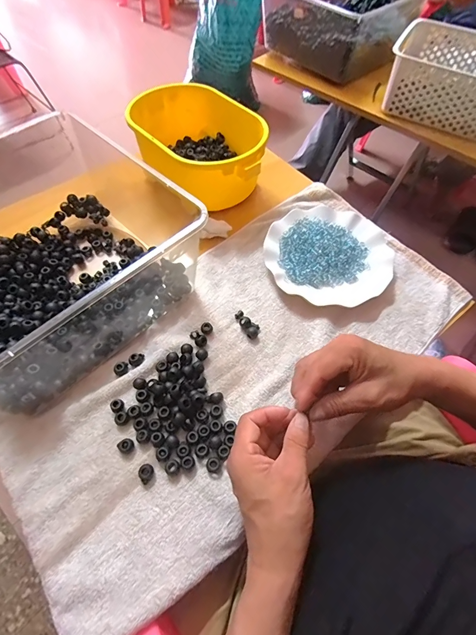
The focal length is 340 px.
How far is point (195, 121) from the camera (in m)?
0.518
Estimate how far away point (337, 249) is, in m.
0.489
